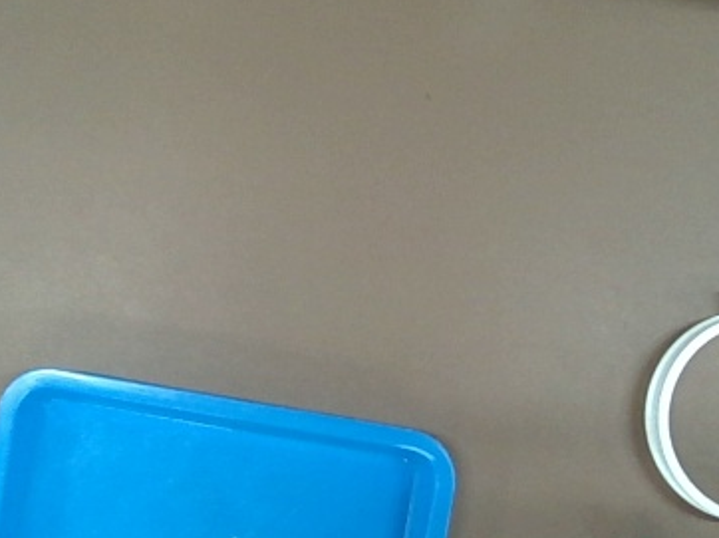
The surface at (521,80) to the surface at (473,519), how far, in inches? Round it. Leave out the unit. 13
Tell me the distance from the viewpoint to the surface at (473,519). I need it in inches. Round it. Leave out the unit. 23
What distance is the surface at (211,171) from the camera at, in inches? Round it. Leave out the unit. 23
At what distance from the camera does the surface at (688,294) appear, in inches? Round it. Leave out the unit. 24
Give the depth of the surface at (217,259) relative to the camera. I need it in inches. Round it. Leave out the unit. 23
Which is the closer of the two, the surface at (521,80) or the surface at (44,370)? surface at (44,370)
Find the distance between the surface at (362,207) and the camera. I need it in inches. Round it. Leave out the unit. 23
In the actual world, the surface at (362,207) is how far from the surface at (44,370), in inches? Round it. Leave out the unit. 10
